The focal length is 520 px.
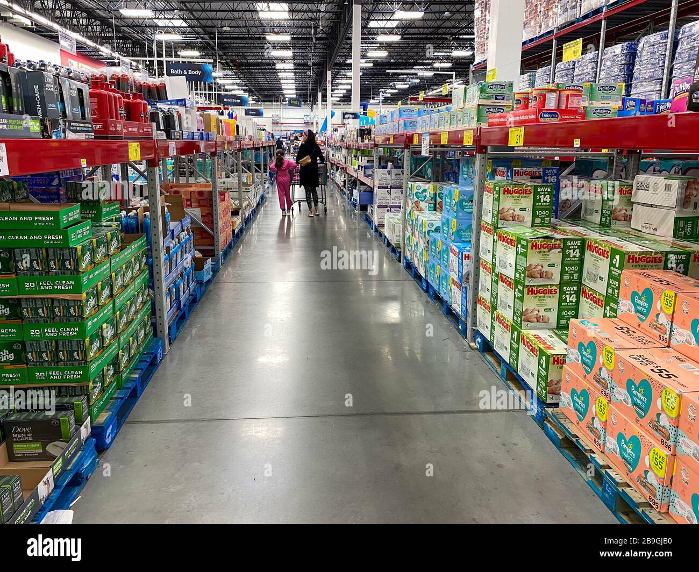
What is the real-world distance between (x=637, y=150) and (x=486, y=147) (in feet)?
4.11

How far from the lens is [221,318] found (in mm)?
5371

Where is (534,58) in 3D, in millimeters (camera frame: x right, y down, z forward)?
(2801, -3443, 7828)

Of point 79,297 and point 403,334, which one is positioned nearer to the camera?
point 79,297

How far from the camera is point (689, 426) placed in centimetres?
194

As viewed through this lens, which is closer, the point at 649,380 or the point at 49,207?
the point at 649,380

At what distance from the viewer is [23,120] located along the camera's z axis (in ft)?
7.05

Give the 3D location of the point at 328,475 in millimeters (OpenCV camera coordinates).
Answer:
(-113, 1004, 2742)

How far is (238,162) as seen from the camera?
35.3ft

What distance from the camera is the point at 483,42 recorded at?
6.74 metres

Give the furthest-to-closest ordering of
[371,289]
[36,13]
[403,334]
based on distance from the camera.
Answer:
[36,13]
[371,289]
[403,334]

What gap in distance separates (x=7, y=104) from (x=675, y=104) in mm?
2818

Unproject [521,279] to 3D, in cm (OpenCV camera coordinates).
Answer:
(113, -4, 340)

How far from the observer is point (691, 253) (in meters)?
2.76

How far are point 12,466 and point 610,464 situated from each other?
2850 millimetres

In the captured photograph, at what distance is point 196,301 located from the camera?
5.85 meters

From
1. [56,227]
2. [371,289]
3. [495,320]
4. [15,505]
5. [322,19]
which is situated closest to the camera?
[15,505]

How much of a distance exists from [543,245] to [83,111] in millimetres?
3001

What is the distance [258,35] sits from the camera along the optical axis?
21.6m

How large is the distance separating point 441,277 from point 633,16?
11.2ft

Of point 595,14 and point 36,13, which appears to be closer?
point 595,14

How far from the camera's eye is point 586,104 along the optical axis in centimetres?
398

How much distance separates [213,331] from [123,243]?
1525mm
